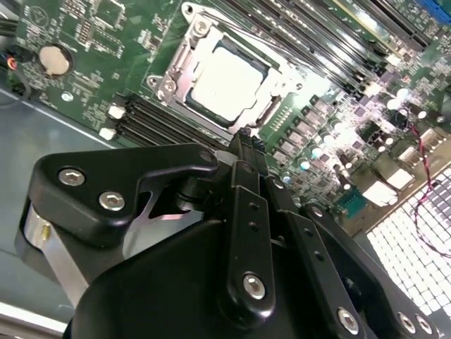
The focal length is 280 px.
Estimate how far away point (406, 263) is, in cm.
19.4
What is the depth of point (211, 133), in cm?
23.0
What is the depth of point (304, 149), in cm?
23.6
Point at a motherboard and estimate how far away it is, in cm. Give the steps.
Pixel: (331, 80)
Endpoints: (54, 109), (442, 109)
Apparent size = 442 − 54 = 388 px
True size ≈ 30.5 cm
Distance = focal length × true size / apparent size = 280 × 30.5 / 388 = 22.0 cm
